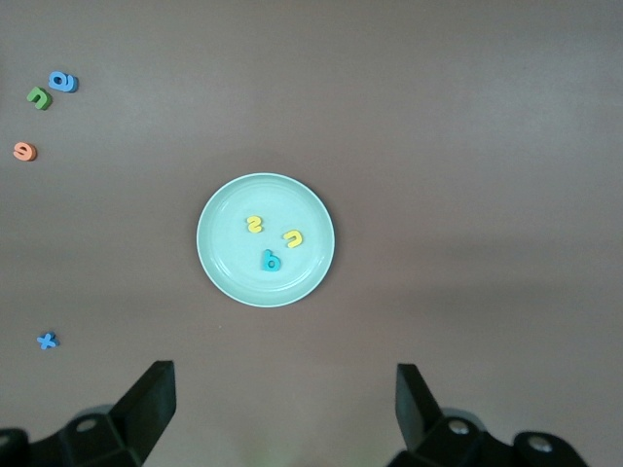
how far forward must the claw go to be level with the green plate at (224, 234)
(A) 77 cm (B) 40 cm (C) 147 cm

B

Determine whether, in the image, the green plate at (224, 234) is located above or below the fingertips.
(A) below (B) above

B

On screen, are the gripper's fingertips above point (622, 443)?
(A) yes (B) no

A

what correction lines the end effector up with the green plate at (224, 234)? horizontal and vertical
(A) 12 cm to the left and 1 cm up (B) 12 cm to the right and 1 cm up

A

